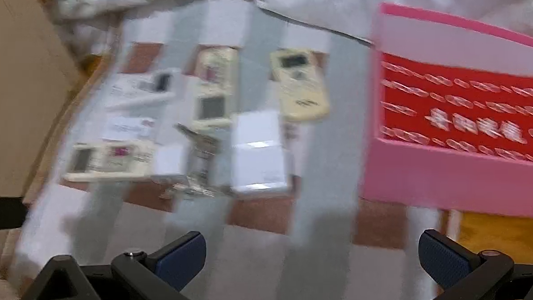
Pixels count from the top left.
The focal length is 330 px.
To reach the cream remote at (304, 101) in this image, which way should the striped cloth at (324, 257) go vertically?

Up.

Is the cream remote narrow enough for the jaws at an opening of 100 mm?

Yes.

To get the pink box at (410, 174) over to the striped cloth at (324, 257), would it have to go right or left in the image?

Left.

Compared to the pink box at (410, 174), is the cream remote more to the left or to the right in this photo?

Left.

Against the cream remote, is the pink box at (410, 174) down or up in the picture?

Down.

